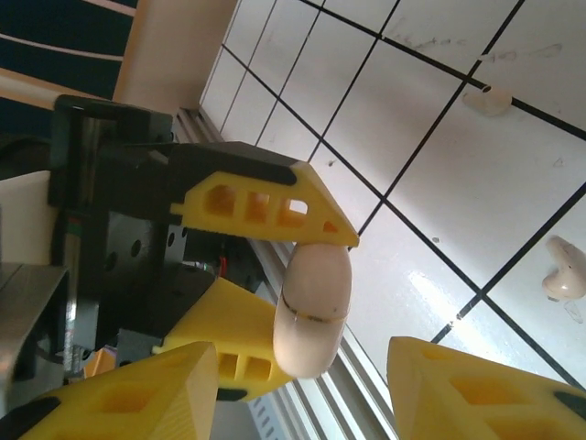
Operator: Which one, up or down in the camera frame, makes the tool point straight at the white tile seen at 399,93?
[A] up
[B] down
Robot: A
Operator: Figure out whether the tiny cream earbud seen at 566,283 lies left or right of the hand.
[A] left
[B] right
Robot: B
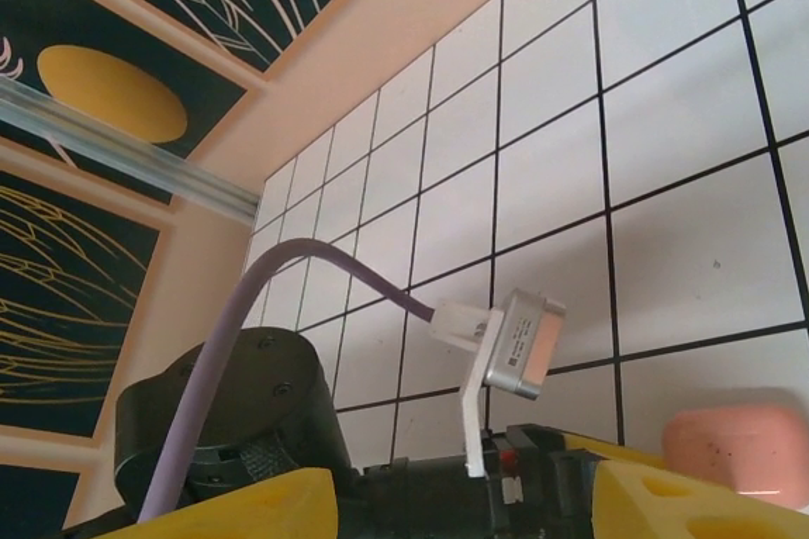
Operator: Figure out whether the white tile seen at 705,270 lies left or right of the hand.
[A] left
[B] right
Robot: B
